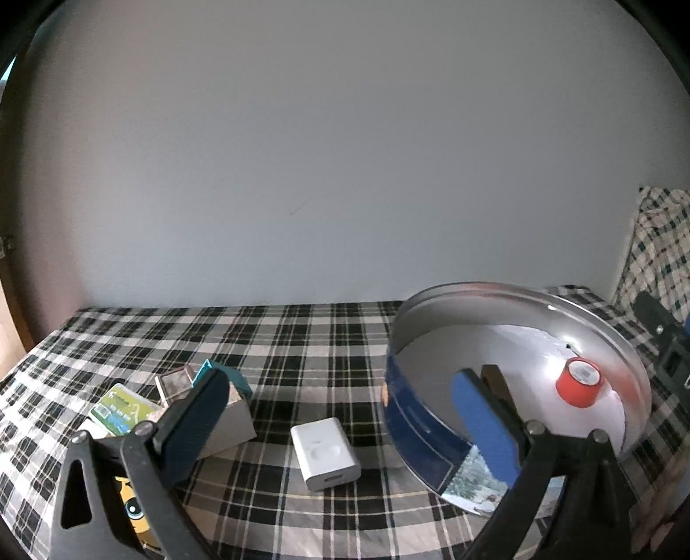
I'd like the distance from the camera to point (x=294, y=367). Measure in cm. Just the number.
25.7
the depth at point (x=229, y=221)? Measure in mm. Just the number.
352
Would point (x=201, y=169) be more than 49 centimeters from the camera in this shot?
No
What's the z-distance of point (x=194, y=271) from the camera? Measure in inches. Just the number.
14.6
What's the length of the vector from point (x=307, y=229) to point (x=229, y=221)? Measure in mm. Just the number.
114
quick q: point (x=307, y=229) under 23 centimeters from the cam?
No
